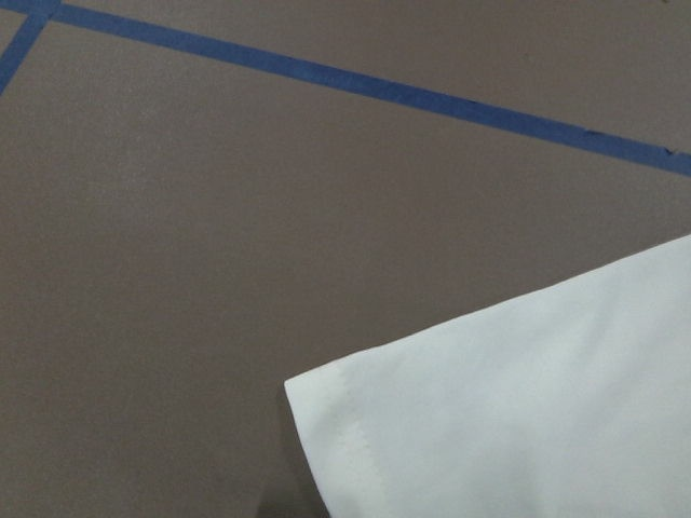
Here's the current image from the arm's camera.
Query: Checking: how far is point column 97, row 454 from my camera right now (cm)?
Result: It's roughly 15.6 cm from the lens.
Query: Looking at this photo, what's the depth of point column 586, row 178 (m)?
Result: The depth is 0.187 m.
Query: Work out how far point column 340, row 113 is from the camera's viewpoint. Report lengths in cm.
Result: 19.7 cm or so.
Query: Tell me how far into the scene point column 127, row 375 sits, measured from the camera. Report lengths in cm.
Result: Maybe 16.4 cm.
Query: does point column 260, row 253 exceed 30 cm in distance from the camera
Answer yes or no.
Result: no
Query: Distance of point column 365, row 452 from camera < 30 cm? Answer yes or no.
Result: yes
